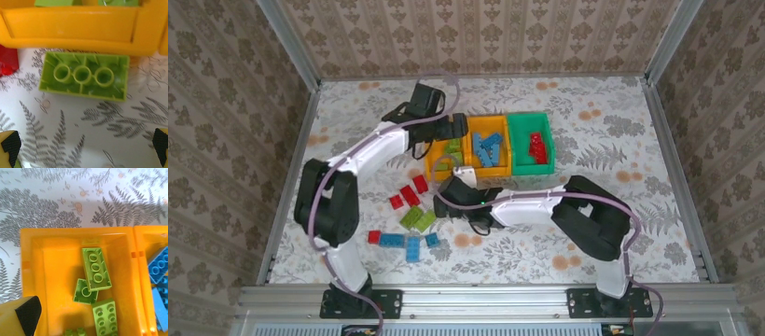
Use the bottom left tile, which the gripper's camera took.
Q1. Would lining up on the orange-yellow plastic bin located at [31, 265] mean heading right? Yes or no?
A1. No

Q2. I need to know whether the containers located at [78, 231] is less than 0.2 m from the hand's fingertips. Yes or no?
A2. Yes

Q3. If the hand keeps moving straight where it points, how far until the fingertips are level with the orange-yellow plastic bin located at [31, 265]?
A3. I'd say 3.8 cm.

